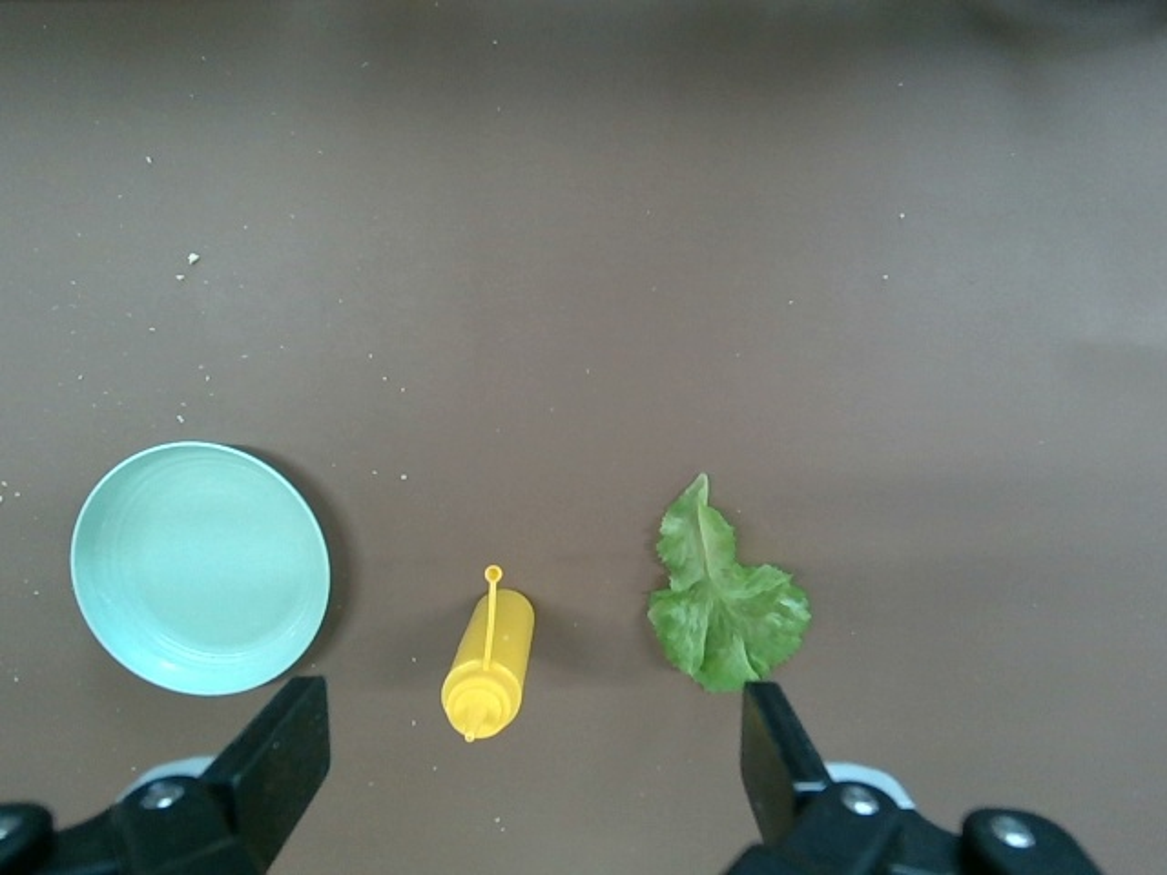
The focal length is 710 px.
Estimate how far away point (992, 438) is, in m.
0.541
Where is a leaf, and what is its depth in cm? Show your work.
Pixel: (726, 620)
Opposite edges: (660, 536), (772, 667)
Span in the image = √((772 − 660)² + (667 − 536)²) = 172 px
Actual span ≈ 13.9 cm
Distance = focal length × actual span / span in the image = 710 × 13.9 / 172 = 57.4 cm
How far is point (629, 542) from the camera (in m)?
0.553
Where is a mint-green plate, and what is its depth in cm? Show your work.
Pixel: (201, 555)
Opposite edges: (72, 567), (329, 567)
Span in the image = 329 − 72 = 257 px
Actual span ≈ 19.6 cm
Distance = focal length × actual span / span in the image = 710 × 19.6 / 257 = 54.1 cm
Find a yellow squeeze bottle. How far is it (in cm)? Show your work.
Pixel: (487, 673)
Opposite edges: (459, 645), (526, 669)
Span in the image = √((526 − 459)² + (669 − 645)²) = 71 px
Actual span ≈ 4.5 cm
Distance = focal length × actual span / span in the image = 710 × 4.5 / 71 = 45.0 cm
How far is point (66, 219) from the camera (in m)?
0.527
